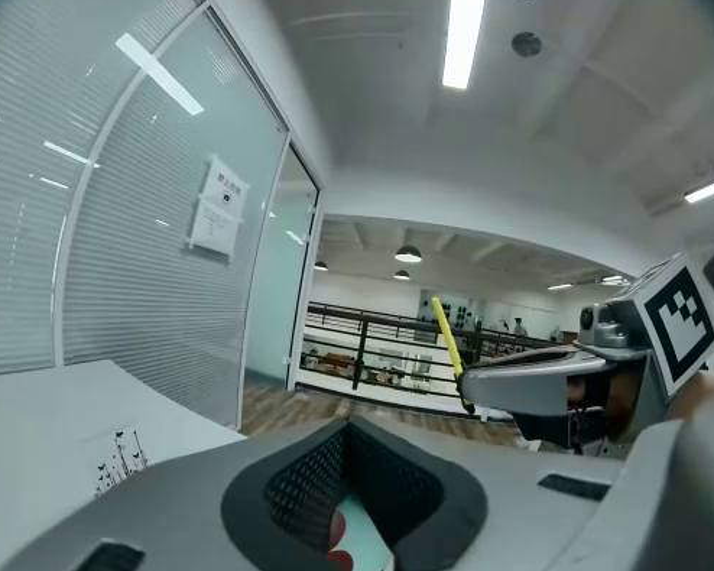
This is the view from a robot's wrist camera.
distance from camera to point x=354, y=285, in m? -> About 4.091 meters
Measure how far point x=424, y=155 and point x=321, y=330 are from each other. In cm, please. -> About 269.3 centimeters
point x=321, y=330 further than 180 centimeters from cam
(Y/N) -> Y
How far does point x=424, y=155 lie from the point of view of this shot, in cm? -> About 256.5 centimeters
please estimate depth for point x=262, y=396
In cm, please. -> About 202.5 centimeters
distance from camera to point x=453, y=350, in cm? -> About 16.5 centimeters
